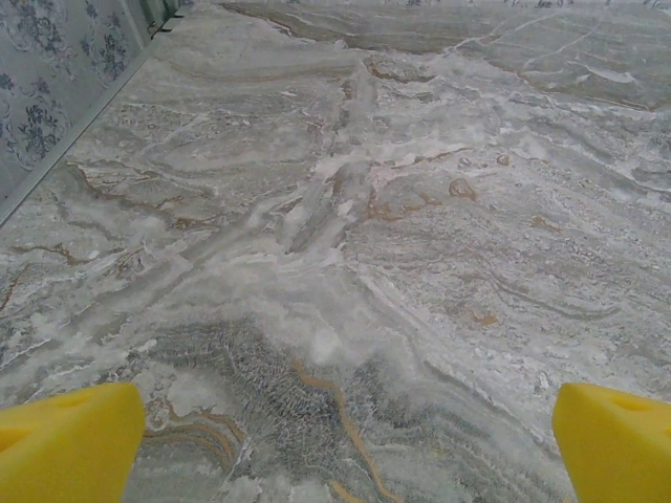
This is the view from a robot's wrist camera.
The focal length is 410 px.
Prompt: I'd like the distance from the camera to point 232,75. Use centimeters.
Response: Roughly 28.9 cm

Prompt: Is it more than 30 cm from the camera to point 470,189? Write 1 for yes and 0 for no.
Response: 0

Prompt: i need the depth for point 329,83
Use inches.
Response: Roughly 10.9 in

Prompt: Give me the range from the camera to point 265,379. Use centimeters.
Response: Roughly 15.4 cm

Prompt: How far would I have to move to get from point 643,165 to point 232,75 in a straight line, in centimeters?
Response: Roughly 25.9 cm

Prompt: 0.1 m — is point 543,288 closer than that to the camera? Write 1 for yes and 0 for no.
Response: 0

